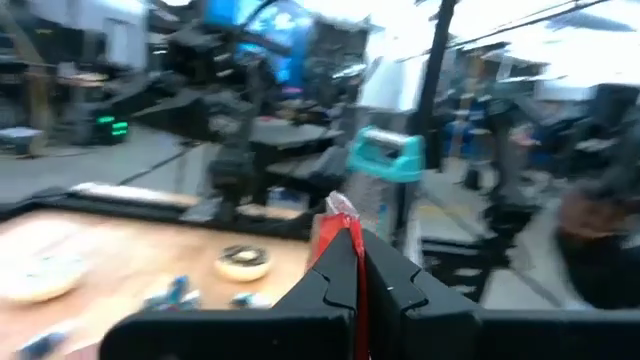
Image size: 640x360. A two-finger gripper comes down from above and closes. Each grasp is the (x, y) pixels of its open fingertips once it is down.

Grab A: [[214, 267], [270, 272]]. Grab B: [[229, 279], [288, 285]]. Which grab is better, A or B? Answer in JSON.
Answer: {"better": "A", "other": "finger_hits_object"}

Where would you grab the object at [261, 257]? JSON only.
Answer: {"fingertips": [[214, 266], [270, 269]]}

